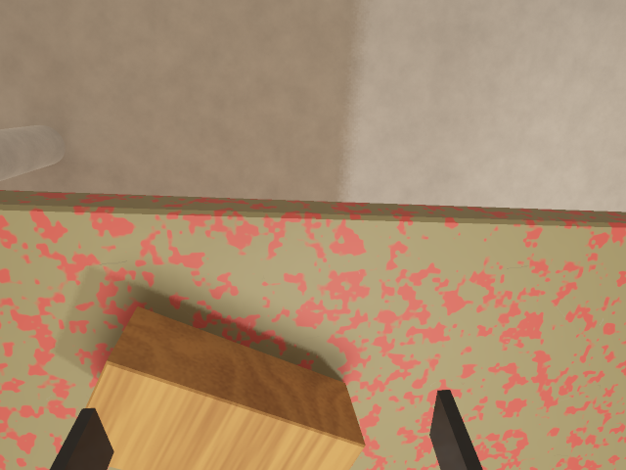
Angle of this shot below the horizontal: 70 degrees
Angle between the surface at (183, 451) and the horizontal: 0 degrees
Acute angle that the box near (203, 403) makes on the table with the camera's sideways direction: 28 degrees
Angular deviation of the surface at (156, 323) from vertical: 0 degrees
